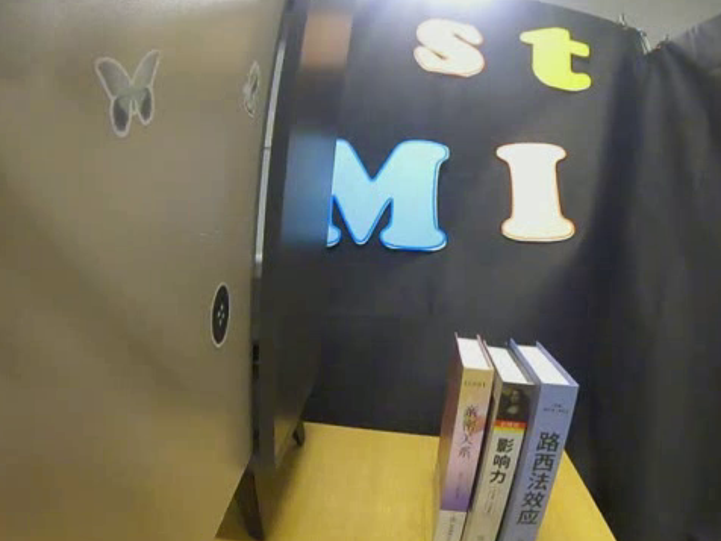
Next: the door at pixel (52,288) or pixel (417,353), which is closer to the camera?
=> the door at pixel (52,288)
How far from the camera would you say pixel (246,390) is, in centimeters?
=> about 39.8 centimeters
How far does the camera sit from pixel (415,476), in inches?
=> about 24.0 inches
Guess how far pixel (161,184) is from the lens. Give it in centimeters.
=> about 21.0 centimeters
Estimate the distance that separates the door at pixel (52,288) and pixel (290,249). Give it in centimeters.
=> about 32.3 centimeters
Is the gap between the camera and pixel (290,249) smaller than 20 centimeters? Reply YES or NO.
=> NO
